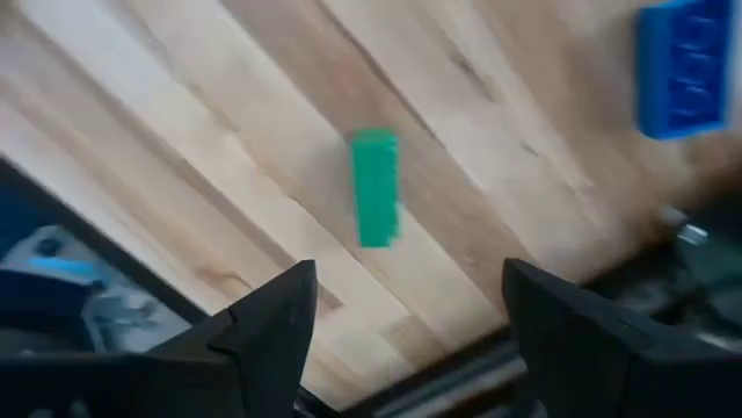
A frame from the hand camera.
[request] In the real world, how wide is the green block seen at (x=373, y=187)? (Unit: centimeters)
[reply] 2.5 cm.
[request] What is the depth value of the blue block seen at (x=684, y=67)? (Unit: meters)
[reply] 0.179 m.
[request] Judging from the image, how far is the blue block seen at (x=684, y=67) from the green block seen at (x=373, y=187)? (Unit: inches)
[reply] 6.4 in.
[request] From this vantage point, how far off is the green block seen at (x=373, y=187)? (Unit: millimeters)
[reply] 210 mm.
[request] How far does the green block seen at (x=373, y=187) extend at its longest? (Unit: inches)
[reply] 2.8 in.
